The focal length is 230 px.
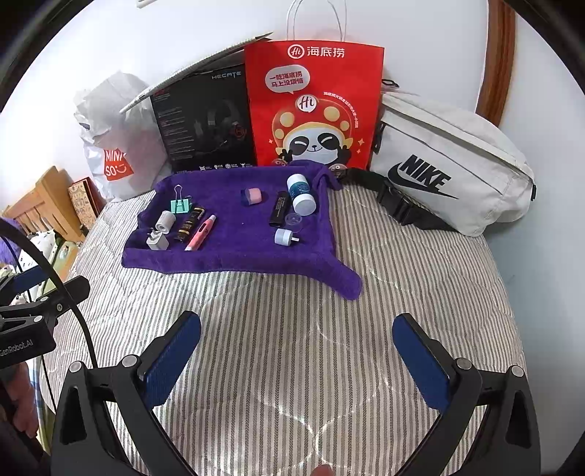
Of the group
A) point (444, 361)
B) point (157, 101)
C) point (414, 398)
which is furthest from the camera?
point (157, 101)

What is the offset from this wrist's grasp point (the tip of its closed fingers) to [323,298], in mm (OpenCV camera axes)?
(32, 26, 151)

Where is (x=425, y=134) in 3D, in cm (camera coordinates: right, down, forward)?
(21.5, -19.2, 29.8)

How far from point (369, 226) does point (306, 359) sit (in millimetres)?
230

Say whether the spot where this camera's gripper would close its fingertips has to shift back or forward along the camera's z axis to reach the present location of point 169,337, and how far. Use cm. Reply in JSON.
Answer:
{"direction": "back", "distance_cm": 5.1}

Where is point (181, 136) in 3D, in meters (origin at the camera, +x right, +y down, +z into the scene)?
(-0.242, -0.236, 0.383)

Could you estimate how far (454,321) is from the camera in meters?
0.245

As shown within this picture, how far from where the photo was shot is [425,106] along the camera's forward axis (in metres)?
0.275

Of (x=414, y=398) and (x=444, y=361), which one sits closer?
(x=444, y=361)

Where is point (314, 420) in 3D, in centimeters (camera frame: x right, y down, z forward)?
(1.9, 18.2, 18.8)

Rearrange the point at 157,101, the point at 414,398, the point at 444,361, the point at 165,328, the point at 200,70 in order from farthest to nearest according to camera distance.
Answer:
1. the point at 157,101
2. the point at 200,70
3. the point at 165,328
4. the point at 414,398
5. the point at 444,361

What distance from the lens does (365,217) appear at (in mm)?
371

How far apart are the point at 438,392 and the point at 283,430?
0.651 feet

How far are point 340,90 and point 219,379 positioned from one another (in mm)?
455

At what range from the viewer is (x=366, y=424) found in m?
0.180

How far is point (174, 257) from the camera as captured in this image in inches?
11.25

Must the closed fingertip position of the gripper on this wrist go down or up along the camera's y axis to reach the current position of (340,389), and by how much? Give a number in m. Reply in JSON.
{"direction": "down", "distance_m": 0.118}

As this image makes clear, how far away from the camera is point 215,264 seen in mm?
295

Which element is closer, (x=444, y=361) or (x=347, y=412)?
(x=444, y=361)

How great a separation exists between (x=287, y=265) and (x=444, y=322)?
0.230 metres

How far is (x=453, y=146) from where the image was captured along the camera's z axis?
10.70 inches

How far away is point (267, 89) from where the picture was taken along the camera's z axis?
0.310m

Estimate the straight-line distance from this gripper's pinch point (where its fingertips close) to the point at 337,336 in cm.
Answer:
14.5

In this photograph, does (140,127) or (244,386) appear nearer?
(244,386)

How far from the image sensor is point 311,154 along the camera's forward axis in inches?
15.78

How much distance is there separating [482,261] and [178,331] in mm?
445

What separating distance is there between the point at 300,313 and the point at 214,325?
0.111 meters
